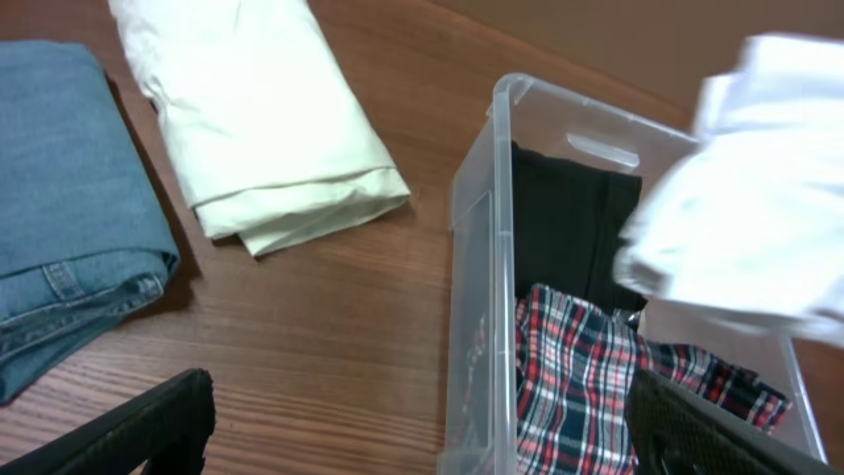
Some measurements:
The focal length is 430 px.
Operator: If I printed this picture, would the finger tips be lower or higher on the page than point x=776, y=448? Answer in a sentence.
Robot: In the picture, the finger tips appear higher than point x=776, y=448.
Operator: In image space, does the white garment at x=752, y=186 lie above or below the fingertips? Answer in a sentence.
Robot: In the 2D image, the white garment at x=752, y=186 is above the fingertips.
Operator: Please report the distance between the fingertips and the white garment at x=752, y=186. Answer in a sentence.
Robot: The gap is 271 mm.
